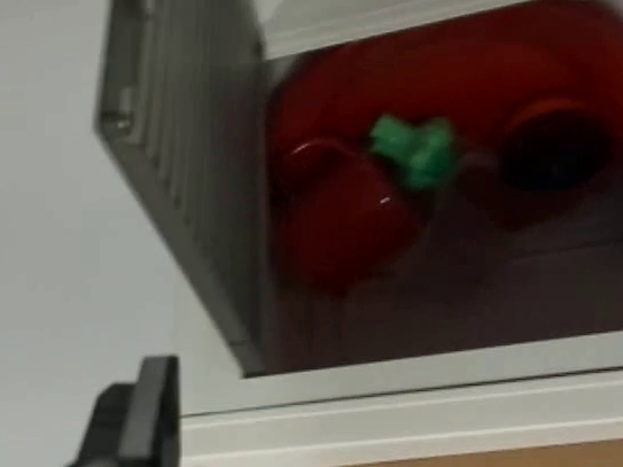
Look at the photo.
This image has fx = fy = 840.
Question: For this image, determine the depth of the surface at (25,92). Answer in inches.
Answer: 37.7 inches.

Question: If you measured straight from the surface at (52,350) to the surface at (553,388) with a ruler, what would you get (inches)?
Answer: 21.2 inches.

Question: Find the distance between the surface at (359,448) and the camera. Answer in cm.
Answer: 36.8 centimetres.

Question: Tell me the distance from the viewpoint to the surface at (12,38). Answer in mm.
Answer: 1013 millimetres.

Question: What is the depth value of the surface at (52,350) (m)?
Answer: 0.766 metres.

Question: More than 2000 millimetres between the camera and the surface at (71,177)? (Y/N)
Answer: N.

